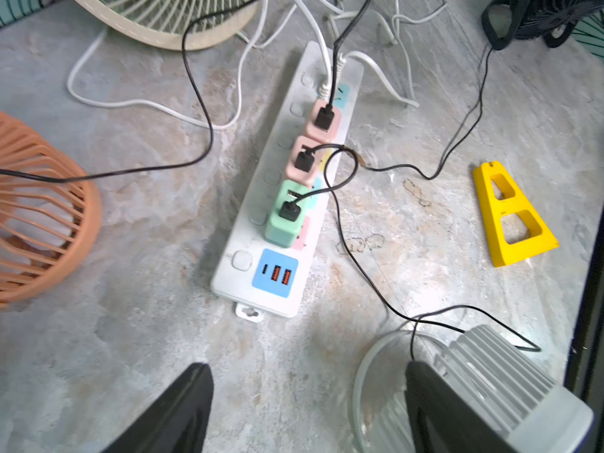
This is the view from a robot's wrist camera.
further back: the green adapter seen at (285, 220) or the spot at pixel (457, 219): the spot at pixel (457, 219)
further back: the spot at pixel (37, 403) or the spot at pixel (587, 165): the spot at pixel (587, 165)
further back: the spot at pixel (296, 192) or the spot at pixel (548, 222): the spot at pixel (548, 222)
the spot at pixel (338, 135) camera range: 0.27 metres
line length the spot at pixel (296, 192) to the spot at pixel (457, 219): 0.23 metres
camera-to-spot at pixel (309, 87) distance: 0.28 metres
